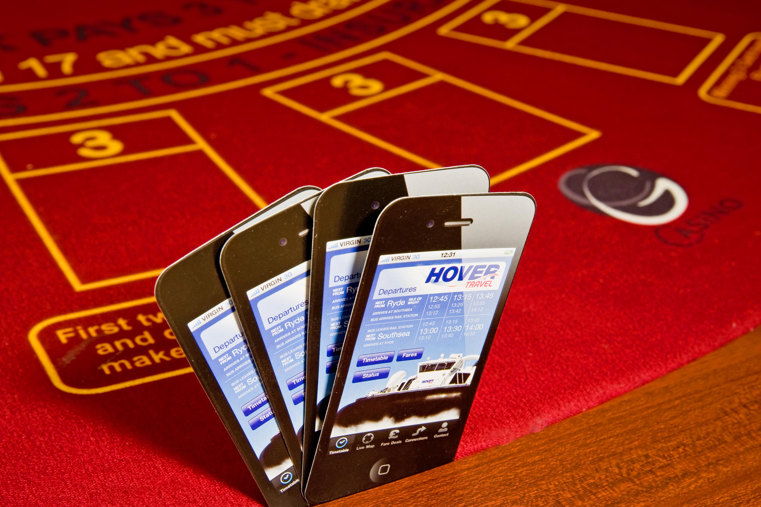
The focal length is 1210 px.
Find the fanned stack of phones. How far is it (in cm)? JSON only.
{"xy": [355, 328], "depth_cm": 45.3}
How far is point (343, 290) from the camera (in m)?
0.455
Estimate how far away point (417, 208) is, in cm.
43.5
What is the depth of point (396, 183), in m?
0.447
